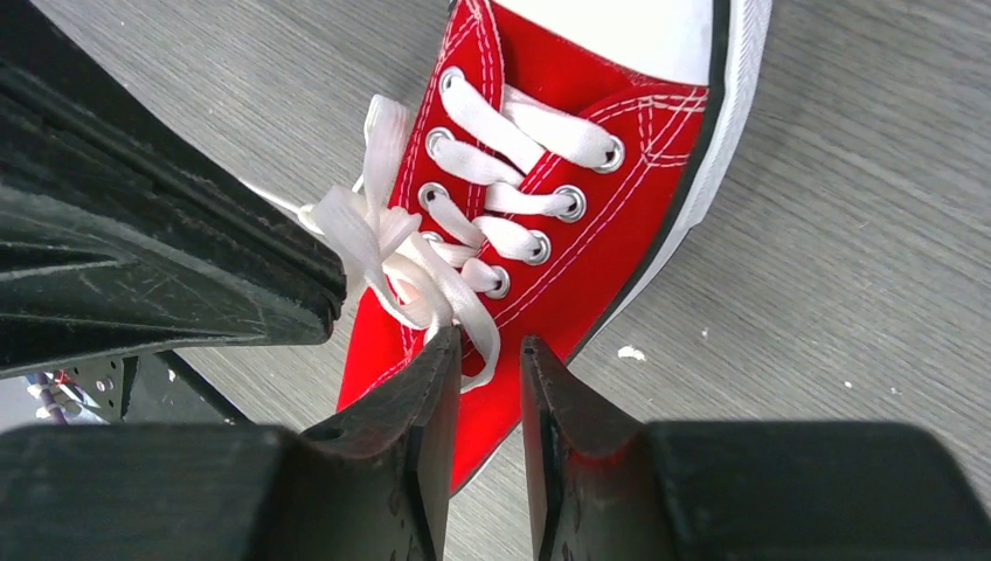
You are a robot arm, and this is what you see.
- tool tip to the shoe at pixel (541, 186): 5 cm
